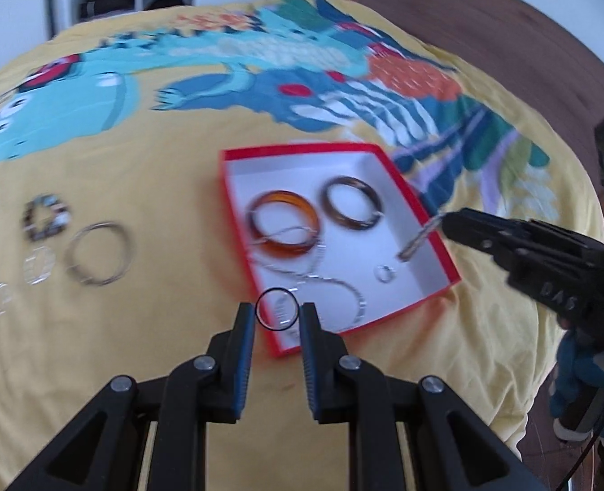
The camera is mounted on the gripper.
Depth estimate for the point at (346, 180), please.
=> 326 millimeters.
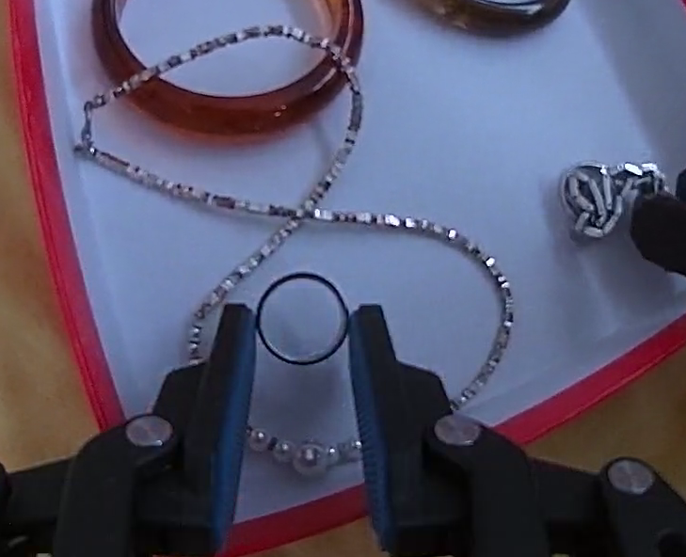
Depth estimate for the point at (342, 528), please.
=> 124 millimeters.
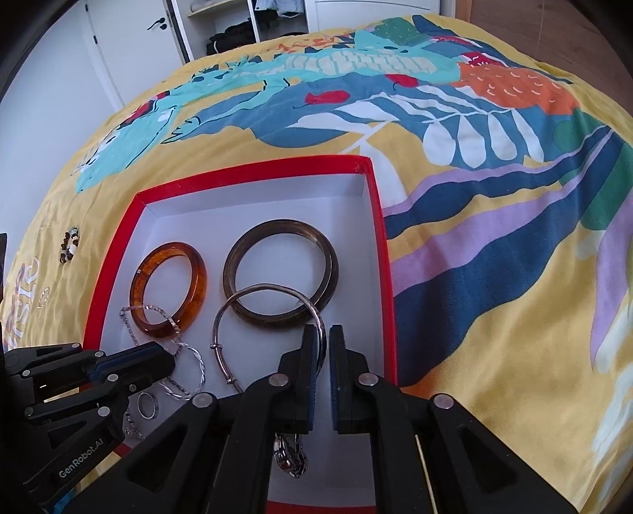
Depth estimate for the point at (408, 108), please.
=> 232 millimeters.
